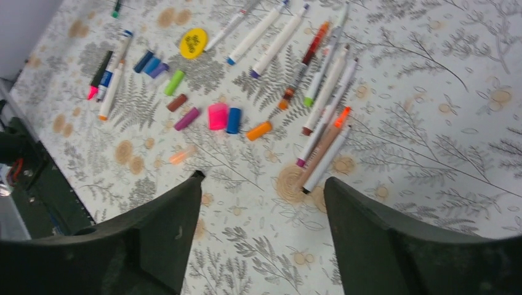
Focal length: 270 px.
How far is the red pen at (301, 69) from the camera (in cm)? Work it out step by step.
True size ~ 12.0 cm
Edges: (281, 109), (327, 20)
Size in pixels = sqrt((327 - 281)**2 + (109 - 20)**2) = 100 px
Distance from the camera = focal length * true size / size in pixels = 270 * 12.0 / 100 = 32.4 cm
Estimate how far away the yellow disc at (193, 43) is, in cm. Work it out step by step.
True size ~ 4.9 cm
Edges: (182, 55), (205, 32)
Size in pixels = sqrt((205 - 182)**2 + (55 - 32)**2) = 33 px
Distance from the camera = focal length * true size / size in pixels = 270 * 4.9 / 33 = 40.1 cm
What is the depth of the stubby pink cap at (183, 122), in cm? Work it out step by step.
True size ~ 4.2 cm
Edges: (176, 130), (197, 109)
Size in pixels = sqrt((197 - 176)**2 + (130 - 109)**2) = 30 px
Distance from the camera = focal length * true size / size in pixels = 270 * 4.2 / 30 = 37.8 cm
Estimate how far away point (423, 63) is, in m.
0.263
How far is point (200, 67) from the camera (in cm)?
39.0
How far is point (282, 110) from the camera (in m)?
0.318
